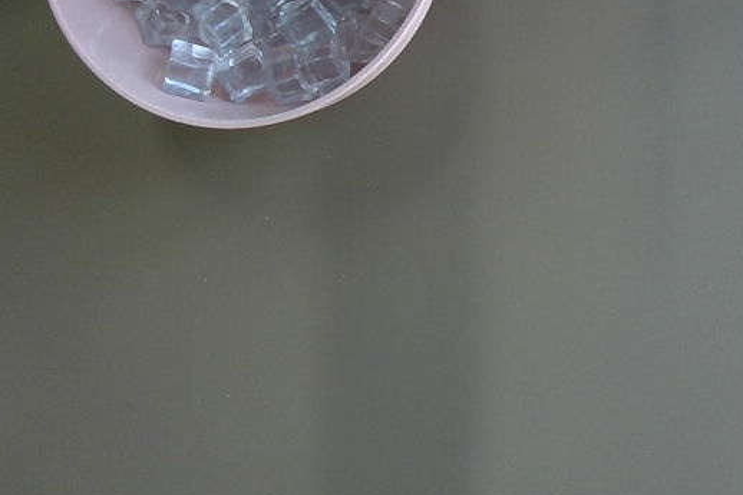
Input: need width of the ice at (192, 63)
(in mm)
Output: Maybe 23 millimeters.
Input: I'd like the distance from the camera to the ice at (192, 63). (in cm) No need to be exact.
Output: 34 centimeters.
